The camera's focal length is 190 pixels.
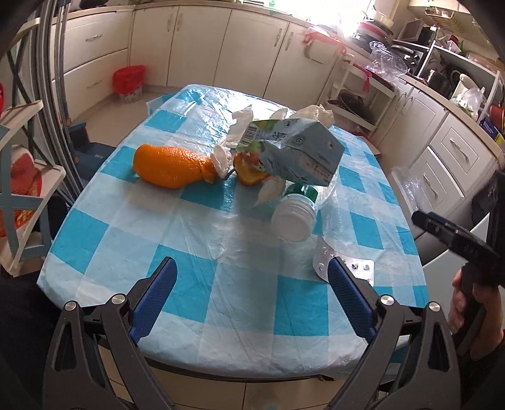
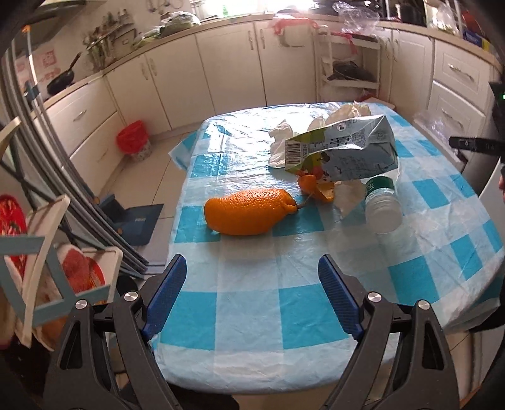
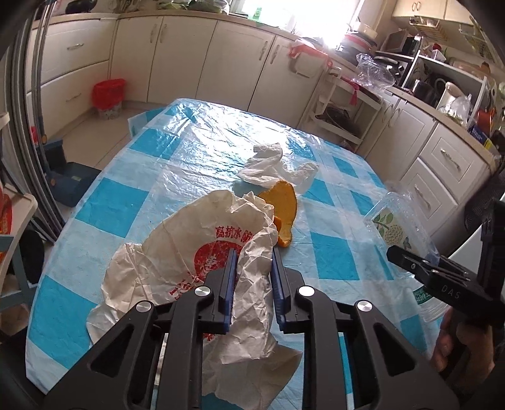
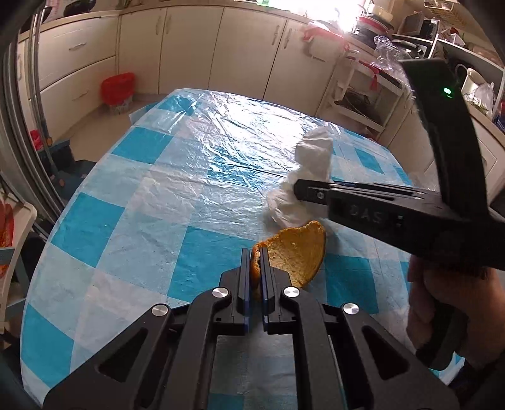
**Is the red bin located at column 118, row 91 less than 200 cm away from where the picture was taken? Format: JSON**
{"estimate": true}

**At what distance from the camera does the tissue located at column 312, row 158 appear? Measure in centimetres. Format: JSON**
{"estimate_cm": 16.5}

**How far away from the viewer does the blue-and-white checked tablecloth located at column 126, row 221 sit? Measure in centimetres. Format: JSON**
{"estimate_cm": 12.8}

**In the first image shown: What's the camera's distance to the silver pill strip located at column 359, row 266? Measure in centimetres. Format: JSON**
{"estimate_cm": 19.2}

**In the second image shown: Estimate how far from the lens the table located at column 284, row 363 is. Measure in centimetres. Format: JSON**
{"estimate_cm": 11.5}

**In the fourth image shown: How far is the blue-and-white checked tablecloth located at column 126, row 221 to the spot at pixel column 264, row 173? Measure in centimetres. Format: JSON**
{"estimate_cm": 14.0}

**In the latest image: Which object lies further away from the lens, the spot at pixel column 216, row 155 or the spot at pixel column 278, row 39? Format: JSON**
{"estimate": "spot at pixel column 278, row 39"}

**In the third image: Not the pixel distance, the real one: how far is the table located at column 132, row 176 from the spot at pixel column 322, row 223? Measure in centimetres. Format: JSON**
{"estimate_cm": 21.6}

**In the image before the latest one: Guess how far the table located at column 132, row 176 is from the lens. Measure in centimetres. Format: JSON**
{"estimate_cm": 17.1}

